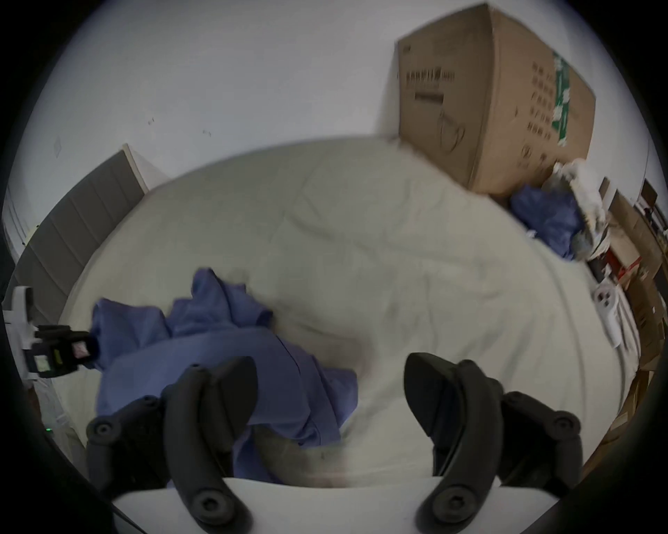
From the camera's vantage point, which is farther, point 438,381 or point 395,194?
point 395,194

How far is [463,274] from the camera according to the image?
223 millimetres

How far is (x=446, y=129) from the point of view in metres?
0.38

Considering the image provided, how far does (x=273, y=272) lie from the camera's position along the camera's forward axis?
253 mm

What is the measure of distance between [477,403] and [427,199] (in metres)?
0.37

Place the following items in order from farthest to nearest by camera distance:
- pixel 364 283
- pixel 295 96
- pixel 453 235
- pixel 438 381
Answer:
1. pixel 295 96
2. pixel 453 235
3. pixel 364 283
4. pixel 438 381

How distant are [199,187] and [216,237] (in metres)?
0.37

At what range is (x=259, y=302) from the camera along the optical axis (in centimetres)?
21.8

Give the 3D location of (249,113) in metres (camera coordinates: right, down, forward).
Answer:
(-0.383, -0.700, 0.664)

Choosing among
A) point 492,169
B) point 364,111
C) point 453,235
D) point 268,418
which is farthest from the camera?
point 364,111

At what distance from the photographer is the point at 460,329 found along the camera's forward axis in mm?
178

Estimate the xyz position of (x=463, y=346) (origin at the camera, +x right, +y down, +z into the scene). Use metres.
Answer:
(0.133, 0.082, 0.165)

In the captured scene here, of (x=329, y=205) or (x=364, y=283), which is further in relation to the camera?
(x=329, y=205)

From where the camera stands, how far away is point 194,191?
1.681 feet

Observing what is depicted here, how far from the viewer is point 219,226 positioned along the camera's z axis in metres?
0.34

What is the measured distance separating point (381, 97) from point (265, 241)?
0.86 m

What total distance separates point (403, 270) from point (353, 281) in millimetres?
64

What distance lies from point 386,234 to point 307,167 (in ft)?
1.10

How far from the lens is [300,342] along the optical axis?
188 mm

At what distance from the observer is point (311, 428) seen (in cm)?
11.4

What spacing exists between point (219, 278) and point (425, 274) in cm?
26.6

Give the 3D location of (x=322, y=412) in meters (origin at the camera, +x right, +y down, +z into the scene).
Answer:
(-0.009, 0.108, 0.122)

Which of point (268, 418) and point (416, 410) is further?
point (268, 418)
